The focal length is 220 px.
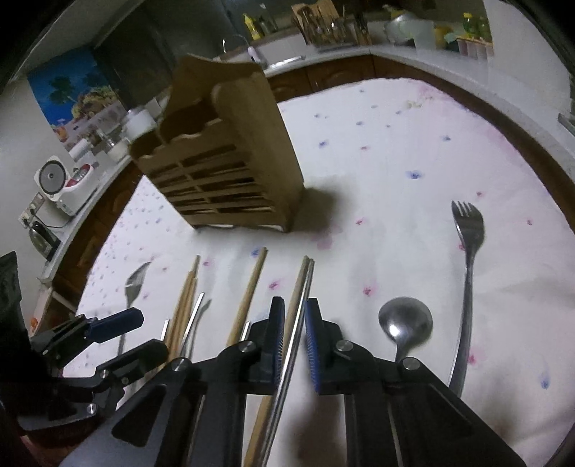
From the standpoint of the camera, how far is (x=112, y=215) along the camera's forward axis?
88.3cm

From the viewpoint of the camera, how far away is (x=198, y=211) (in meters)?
0.229

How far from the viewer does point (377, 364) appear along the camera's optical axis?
7.1 cm

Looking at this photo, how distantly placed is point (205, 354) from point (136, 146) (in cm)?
21.7

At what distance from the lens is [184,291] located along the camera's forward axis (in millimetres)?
202

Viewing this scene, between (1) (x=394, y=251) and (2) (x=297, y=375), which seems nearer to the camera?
(2) (x=297, y=375)

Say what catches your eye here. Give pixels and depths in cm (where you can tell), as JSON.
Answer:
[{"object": "rice cooker", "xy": [59, 183]}, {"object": "spoon", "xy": [404, 325], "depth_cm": 11.8}, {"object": "tablecloth", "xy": [413, 144], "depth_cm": 21.7}]

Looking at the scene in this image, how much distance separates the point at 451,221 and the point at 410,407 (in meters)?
0.150

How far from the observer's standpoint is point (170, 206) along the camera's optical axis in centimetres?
33.3

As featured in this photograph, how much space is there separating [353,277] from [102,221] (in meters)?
1.218

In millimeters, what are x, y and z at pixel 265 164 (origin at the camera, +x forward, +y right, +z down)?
(160, -20, -63)

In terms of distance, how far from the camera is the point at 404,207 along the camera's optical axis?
0.171 meters

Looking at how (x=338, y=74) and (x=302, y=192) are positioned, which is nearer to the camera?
(x=302, y=192)

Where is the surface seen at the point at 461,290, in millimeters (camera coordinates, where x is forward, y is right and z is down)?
(115, 114, 29)

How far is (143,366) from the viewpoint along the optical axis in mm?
101

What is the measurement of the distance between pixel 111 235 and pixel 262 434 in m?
0.526

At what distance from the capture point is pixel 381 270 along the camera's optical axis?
5.81 inches

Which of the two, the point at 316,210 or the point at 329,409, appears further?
the point at 316,210
